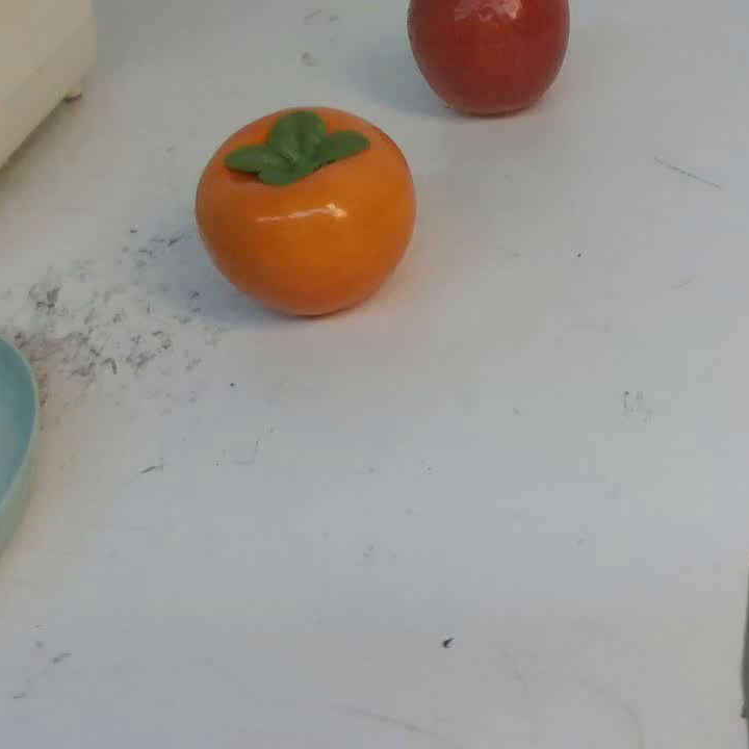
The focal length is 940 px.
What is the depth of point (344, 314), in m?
0.38
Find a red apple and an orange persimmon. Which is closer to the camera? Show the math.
Red apple: pixel (489, 43), depth: about 44.6 cm
Orange persimmon: pixel (304, 190), depth: about 33.7 cm
Compare the depths: 33.7 < 44.6
Closer: orange persimmon
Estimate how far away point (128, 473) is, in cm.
31.9
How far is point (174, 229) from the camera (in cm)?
43.5
